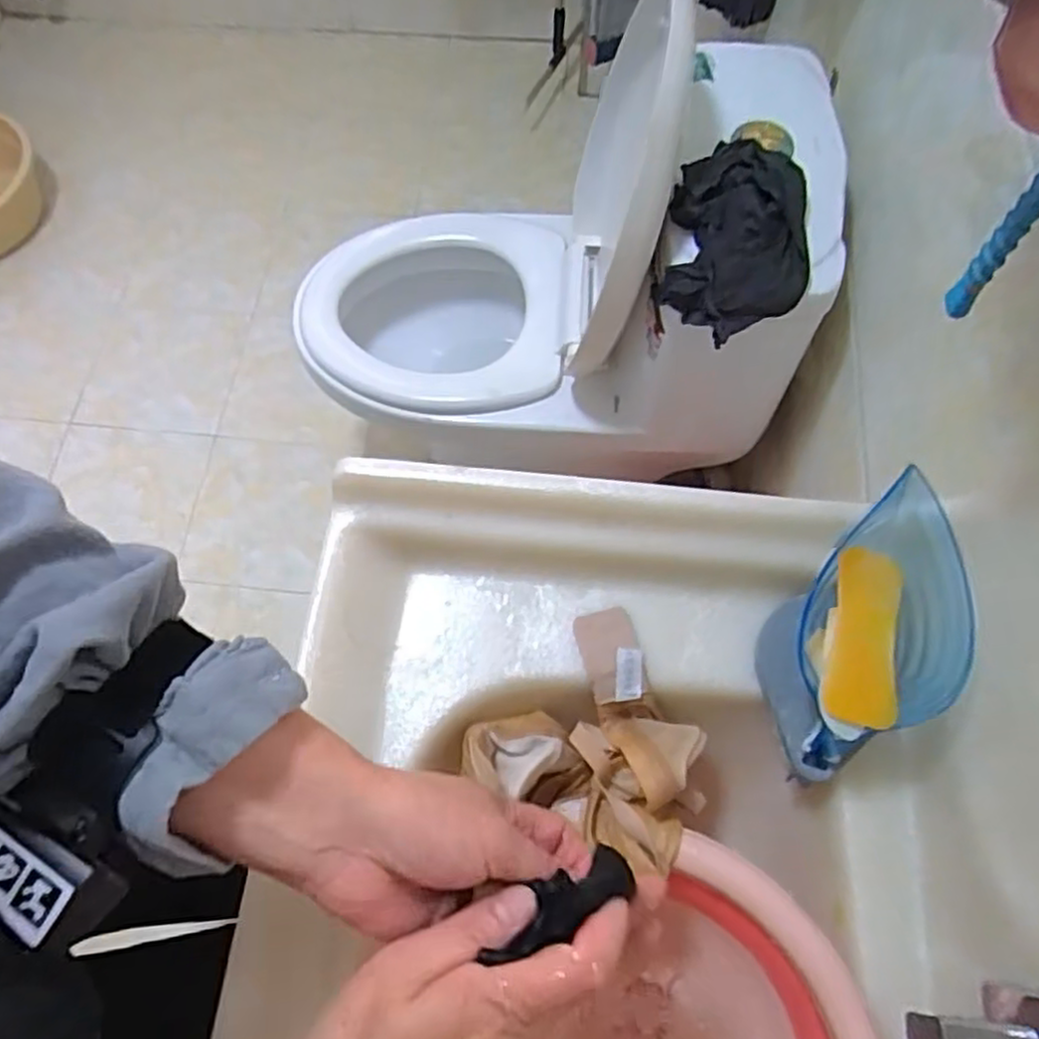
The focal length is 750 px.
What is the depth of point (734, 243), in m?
0.73
